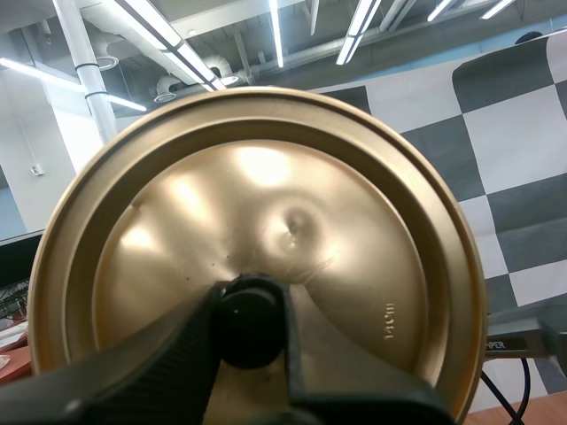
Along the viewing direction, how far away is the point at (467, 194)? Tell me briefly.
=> The depth of the point at (467, 194) is 2.1 feet.
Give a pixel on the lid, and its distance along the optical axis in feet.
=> (354, 221), 0.5 feet
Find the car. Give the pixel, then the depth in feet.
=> No car in view, so I can't say.
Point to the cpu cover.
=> I don't see any cpu cover in this image.
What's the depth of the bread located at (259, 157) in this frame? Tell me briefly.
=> I can't spot any bread.
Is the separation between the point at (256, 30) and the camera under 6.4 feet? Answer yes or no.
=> No
